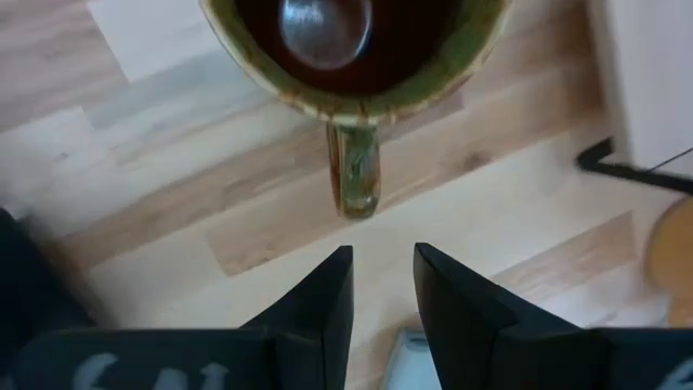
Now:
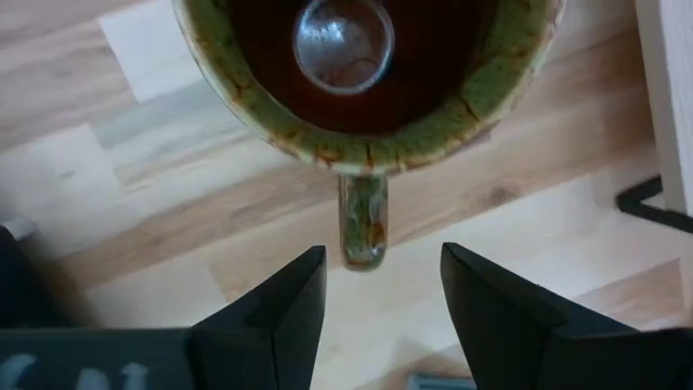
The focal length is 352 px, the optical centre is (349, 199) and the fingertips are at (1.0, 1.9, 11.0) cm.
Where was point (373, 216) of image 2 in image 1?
[368, 167]
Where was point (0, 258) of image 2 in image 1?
[3, 240]
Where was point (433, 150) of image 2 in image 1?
[418, 101]
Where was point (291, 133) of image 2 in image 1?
[295, 92]
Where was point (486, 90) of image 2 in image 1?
[459, 51]
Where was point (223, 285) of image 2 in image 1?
[221, 257]
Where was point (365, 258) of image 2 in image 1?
[360, 206]
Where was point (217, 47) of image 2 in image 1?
[229, 17]
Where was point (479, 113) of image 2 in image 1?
[454, 70]
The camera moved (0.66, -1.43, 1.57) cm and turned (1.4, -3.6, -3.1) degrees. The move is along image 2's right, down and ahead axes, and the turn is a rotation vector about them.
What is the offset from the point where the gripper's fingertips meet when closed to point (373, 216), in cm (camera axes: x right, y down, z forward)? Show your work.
In image 1: (368, 167)
Lens distortion: small
Corrected for the turn = (368, 167) rotated by (-1.4, 3.6, 3.1) degrees = (392, 177)
Shift in y = 177 - 216 = -39 px
Pixels from centre = 177 - 199 = -22 px
Depth = (focal length * move down - pixels from centre * move ahead) / shift = (352 * (-1.43) - (-22) * 1.57) / (-39) = (-503.36 - (-34.54)) / (-39) = -468.82 / (-39) = 12.0 cm
Right of the camera = (x - centre x) * depth / focal length = (373 - 349) * 12.0 / 352 = 0.8 cm
Down from the camera = (y - centre y) * depth / focal length = (216 - 199) * 12.0 / 352 = 0.6 cm
From the fingertips = (right, down, depth) - fingertips = (0.8, 0.6, 12.0) - (1.0, 1.9, 11.0) = (-0.2, -1.3, 1.0) cm
Would the fingertips close on that exact spot? maybe
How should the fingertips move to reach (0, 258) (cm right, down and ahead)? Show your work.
In image 1: (3, 240)
Lens distortion: small
Corrected for the turn = (3, 240) rotated by (-1.4, 3.6, 3.1) degrees = (41, 229)
Shift in x = 41 - 0 = 41 px
Pixels from centre = 41 - 349 = -308 px
Depth = (focal length * move right - pixels from centre * move ahead) / shift = (352 * 0.66 - (-308) * 1.57) / 41 = (232.32 - (-483.56)) / 41 = 715.88 / 41 = 17.5 cm
Right of the camera: about -17.6 cm
Down from the camera: about 3.0 cm
From the fingertips = (right, down, depth) - fingertips = (-17.6, 3.0, 17.5) - (1.0, 1.9, 11.0) = (-18.6, 1.1, 6.5) cm
Would the fingertips close on that exact spot? no
